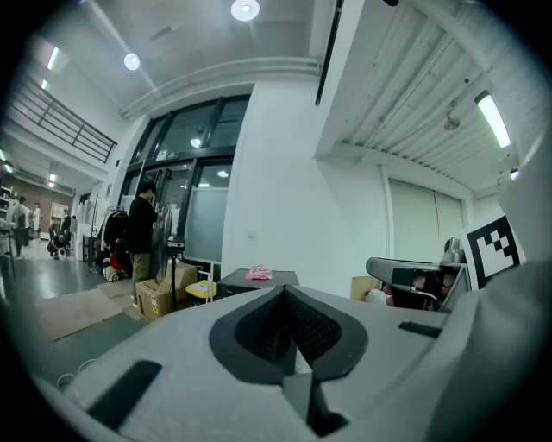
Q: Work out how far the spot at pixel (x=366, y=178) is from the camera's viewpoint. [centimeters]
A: ~170.0 centimeters
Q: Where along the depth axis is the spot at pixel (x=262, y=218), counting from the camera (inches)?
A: ~64.0 inches
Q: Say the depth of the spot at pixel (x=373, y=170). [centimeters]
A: ~172.2 centimeters
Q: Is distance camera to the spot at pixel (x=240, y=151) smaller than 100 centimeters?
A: no
